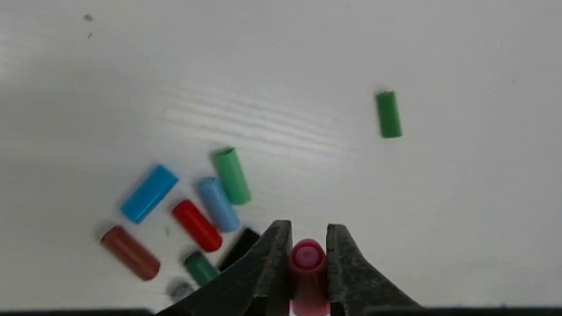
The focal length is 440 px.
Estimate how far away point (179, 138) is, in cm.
22.3
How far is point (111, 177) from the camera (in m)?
0.208
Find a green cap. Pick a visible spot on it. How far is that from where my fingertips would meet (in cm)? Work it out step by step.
Where the fingertips would meet: at (309, 230), depth: about 14.9 cm
Green cap: at (226, 160), depth: about 23.1 cm
Forward = object depth - fingertip depth = 23.1 - 14.9 = 8.2 cm
Right of the fingertips: about -4.7 cm
Down from the fingertips: about -2.8 cm
Distance = sqrt(forward^2 + right^2 + down^2) = sqrt(8.2^2 + (-4.7)^2 + (-2.8)^2) = 9.9 cm
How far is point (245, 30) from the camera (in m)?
0.233
